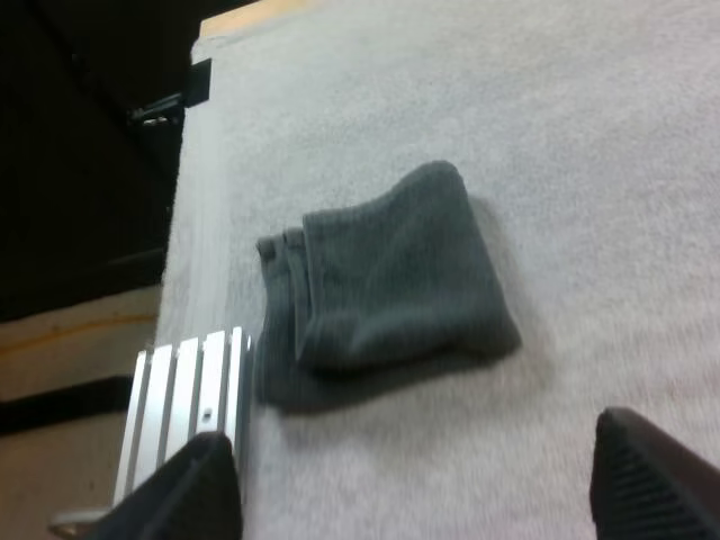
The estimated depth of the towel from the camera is forty-one centimetres.
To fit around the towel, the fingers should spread fifteen centimetres.
